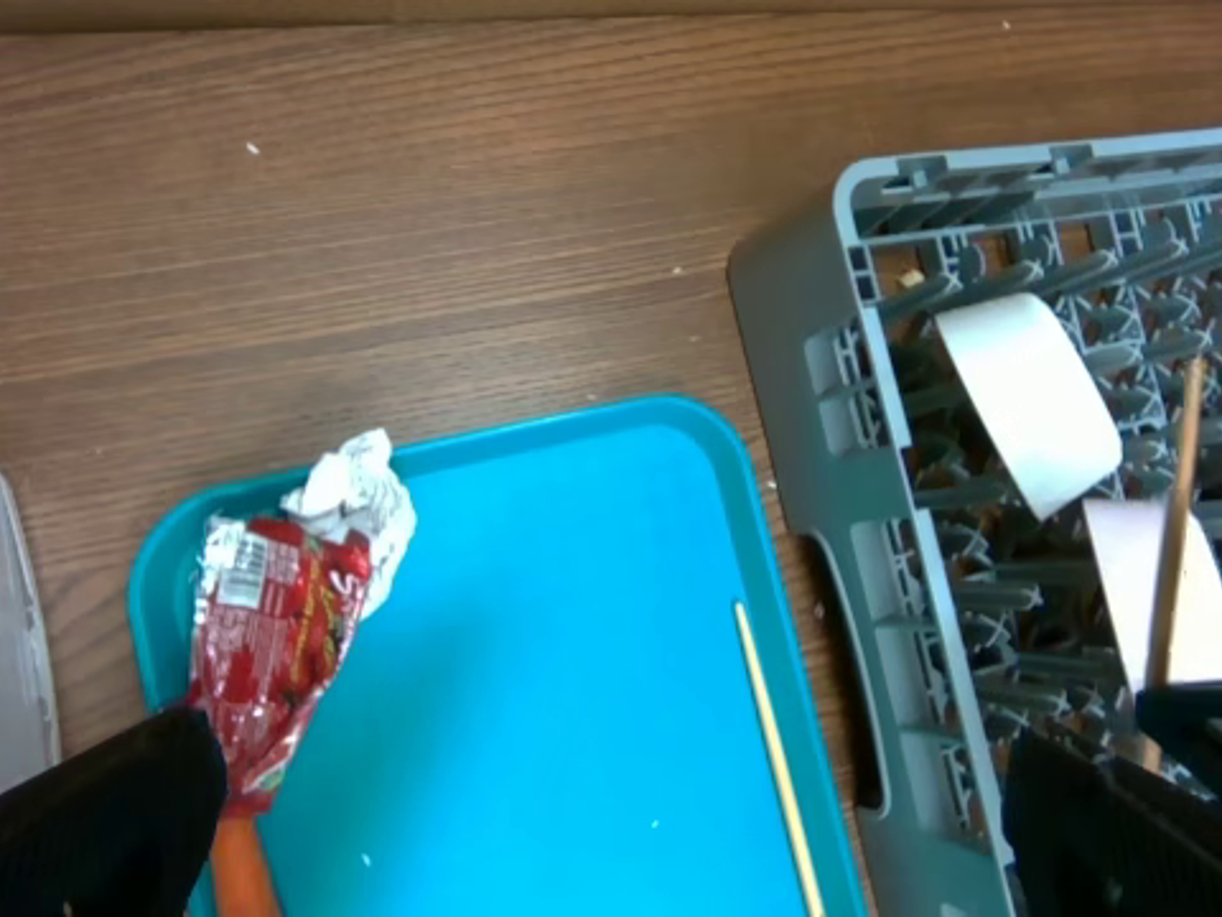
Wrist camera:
[request] I need the width of the red snack wrapper @ <283, 582>. (Unit: centimeters)
[reply] 5.9cm
[request] What is the real-world size of the red snack wrapper @ <283, 582> at its longest (centimeters)?
[reply] 12.4cm
[request] Tell me the distance from the camera to the teal tray @ <530, 775>. (Unit: centimeters)
[reply] 40.4cm
[request] Tell me the distance from the camera to the red snack wrapper @ <283, 582>. (Unit: centimeters)
[reply] 35.3cm
[request] The teal tray @ <530, 775> from the red snack wrapper @ <283, 582>, distance (centimeters)?
[reply] 15.2cm
